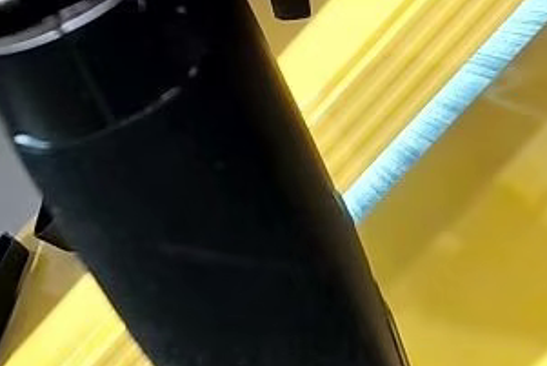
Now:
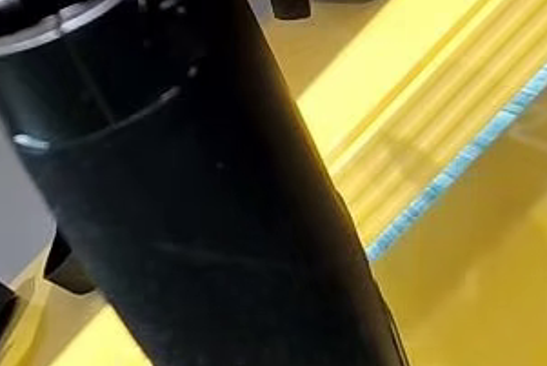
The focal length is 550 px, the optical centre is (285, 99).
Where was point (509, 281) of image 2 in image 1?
[484, 234]
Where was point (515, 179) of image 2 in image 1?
[490, 138]
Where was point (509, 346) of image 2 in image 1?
[483, 294]
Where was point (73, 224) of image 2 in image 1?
on the gripper
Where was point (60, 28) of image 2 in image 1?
on the gripper
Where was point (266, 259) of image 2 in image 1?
on the gripper
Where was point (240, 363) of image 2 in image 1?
on the gripper
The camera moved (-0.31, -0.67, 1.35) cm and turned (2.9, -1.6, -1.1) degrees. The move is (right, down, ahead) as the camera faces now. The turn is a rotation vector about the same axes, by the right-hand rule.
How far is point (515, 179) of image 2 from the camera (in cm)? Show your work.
Same point in image 1: (490, 138)
Lens distortion: small
Without the rotation = (490, 138) rotated by (-2.9, 1.6, 1.1) degrees = (508, 171)
Parallax in y = 171 - 179 = -8 px, too small to triangulate
Depth by eye ≈ 62.2 cm
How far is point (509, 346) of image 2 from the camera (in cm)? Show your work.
Same point in image 1: (483, 294)
Lens distortion: small
Without the rotation = (483, 294) rotated by (-2.9, 1.6, 1.1) degrees = (500, 332)
Parallax in y = 332 - 346 = -14 px
Pixels from centre = 332 - 99 = 233 px
Depth = (focal length * move down - pixels from centre * move ahead) / parallax = (550 * (-0.67) - 233 * 1.35) / (-14) = (-368.5 - 314.55) / (-14) = -683.05 / (-14) = 48.8 cm
